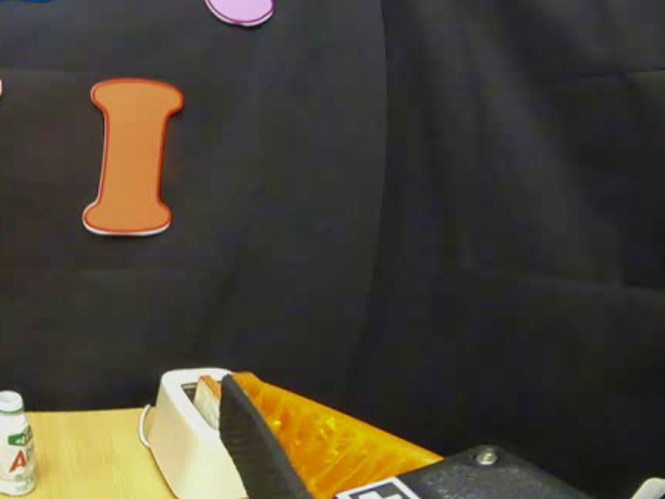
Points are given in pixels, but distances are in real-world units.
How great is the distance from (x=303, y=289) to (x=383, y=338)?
0.722 feet

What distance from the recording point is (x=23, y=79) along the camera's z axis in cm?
63.7

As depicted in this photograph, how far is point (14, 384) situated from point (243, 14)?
92.8 centimetres

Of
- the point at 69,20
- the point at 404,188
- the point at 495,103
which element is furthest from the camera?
the point at 404,188

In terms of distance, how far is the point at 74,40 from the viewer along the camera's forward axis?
0.67m

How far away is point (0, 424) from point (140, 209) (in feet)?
1.59

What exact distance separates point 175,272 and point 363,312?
0.46 meters

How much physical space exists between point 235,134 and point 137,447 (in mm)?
647

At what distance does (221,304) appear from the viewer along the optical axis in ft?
3.11

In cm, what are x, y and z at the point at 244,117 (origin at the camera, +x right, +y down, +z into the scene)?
(-15.8, -28.0, 88.9)

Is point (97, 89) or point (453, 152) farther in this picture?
point (453, 152)

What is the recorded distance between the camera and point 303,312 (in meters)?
1.05

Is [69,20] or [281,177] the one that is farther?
[281,177]

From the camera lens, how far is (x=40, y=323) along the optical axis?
0.76m

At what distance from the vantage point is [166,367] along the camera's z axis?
92.0 cm

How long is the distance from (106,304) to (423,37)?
892 millimetres

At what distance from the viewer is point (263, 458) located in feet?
0.39

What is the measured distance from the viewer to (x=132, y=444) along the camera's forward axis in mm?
695

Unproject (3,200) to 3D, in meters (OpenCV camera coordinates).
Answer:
(-0.530, -0.082, 0.668)

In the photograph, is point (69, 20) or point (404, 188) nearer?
point (69, 20)

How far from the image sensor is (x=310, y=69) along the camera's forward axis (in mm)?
949

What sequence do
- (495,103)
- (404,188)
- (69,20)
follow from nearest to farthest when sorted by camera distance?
1. (69,20)
2. (495,103)
3. (404,188)

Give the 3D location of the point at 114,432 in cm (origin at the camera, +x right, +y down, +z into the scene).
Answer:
(-32.0, 35.9, 71.8)
